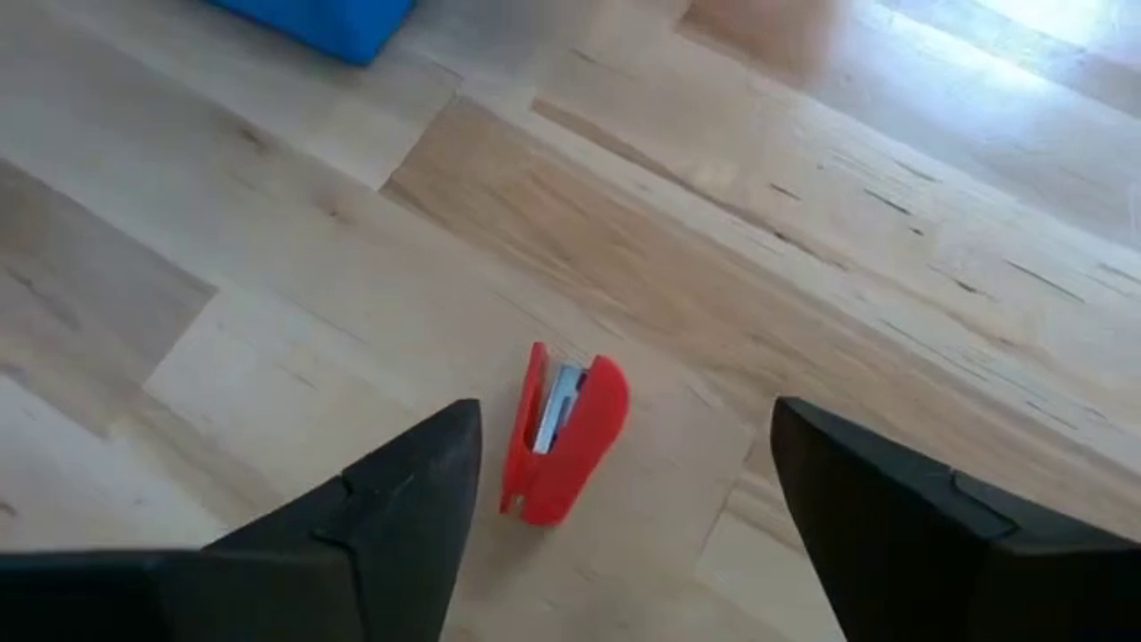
**In a per-half count of items, which half's total, left or right, does the blue basket at pixel <346, 27> add to?**
Left

**Which way should the camera pan to bring the blue basket at pixel <346, 27> to the centre of the view, left or right?**
Left

